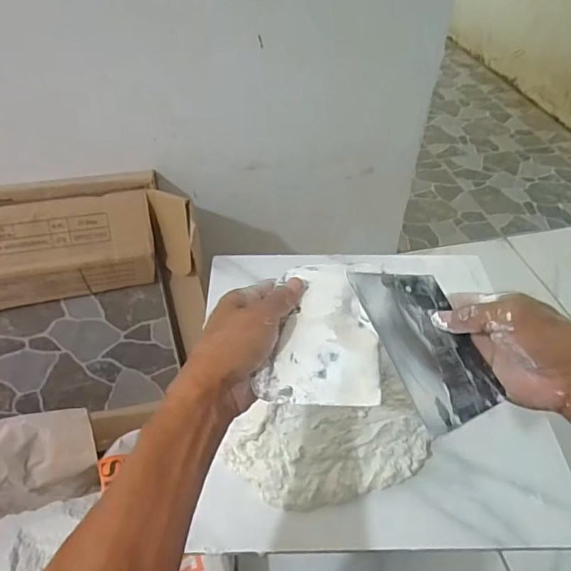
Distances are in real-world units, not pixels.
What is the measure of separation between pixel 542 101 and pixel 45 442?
185.7 cm

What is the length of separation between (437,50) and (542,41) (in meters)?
1.238

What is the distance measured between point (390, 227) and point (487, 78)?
1.343 metres

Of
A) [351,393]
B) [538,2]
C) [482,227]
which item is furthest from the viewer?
[538,2]

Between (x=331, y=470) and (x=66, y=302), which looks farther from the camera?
(x=66, y=302)

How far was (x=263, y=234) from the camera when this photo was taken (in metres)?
0.896

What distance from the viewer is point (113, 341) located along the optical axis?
2.727ft

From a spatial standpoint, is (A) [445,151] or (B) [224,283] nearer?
(B) [224,283]

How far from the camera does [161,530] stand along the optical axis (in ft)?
0.873

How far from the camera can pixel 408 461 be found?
484mm

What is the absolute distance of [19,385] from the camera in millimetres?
818

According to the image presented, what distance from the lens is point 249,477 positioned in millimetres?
476

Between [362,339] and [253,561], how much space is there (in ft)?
1.729

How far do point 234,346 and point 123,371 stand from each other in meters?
0.593

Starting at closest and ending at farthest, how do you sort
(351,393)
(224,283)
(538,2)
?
(351,393) < (224,283) < (538,2)

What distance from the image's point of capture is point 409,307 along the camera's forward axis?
0.394 meters

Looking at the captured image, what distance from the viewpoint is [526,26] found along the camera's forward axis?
67.18 inches

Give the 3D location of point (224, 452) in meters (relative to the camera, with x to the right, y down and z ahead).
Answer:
(-0.063, 0.173, 0.490)

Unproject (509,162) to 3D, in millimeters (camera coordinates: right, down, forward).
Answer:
(694, -380, 1472)

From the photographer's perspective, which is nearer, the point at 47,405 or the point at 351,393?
the point at 351,393

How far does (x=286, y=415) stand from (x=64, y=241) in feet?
1.453

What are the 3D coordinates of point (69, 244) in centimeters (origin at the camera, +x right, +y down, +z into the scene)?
(-32.4, -6.1, 71.4)

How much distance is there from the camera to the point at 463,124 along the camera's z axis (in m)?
1.641
